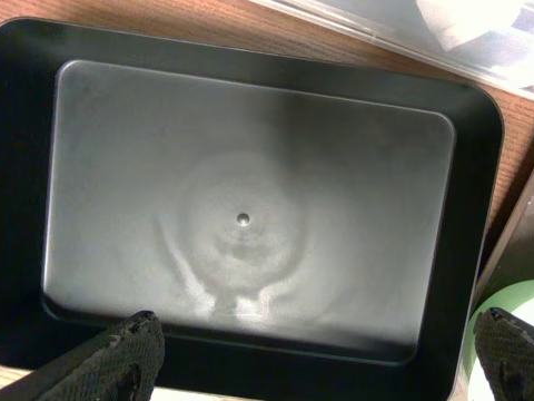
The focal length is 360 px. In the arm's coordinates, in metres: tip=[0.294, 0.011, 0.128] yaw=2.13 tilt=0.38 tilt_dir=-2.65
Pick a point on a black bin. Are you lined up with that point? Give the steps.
Black bin: pixel (25, 201)
Going straight down, the gripper lands at: (309, 237)
Error right in the image ≈ -0.169 m
Error up in the image ≈ 0.023 m
Image right, in the arm's axes = (cos(yaw), sin(yaw)) = (cos(2.13), sin(2.13)) = (-0.531, 0.848)
Image up, in the arm's axes = (-sin(yaw), cos(yaw)) = (-0.848, -0.531)
Move = error right * image right + error up * image up = -0.169 * (-0.531, 0.848) + 0.023 * (-0.848, -0.531) = (0.070, -0.156) m
Goal = tip + move = (0.294, 0.011) + (0.070, -0.156) = (0.364, -0.145) m
Length of the move = sqrt(0.070^2 + (-0.156)^2) = 0.171 m
Lined up (within 0.02 m)? 0.171 >= 0.02, so no
